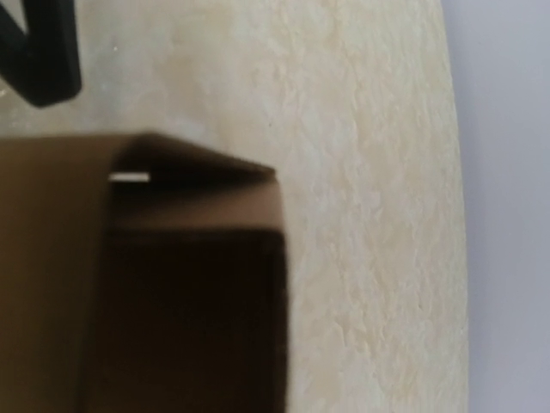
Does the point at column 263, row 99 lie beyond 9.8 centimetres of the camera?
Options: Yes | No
Yes
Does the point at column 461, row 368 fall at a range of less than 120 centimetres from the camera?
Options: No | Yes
Yes
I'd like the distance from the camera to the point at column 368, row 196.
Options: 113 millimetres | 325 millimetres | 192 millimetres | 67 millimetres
325 millimetres
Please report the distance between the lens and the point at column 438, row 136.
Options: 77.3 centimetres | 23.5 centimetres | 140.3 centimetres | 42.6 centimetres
42.6 centimetres
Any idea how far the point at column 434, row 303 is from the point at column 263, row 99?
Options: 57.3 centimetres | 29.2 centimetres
29.2 centimetres
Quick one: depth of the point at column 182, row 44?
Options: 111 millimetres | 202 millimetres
202 millimetres
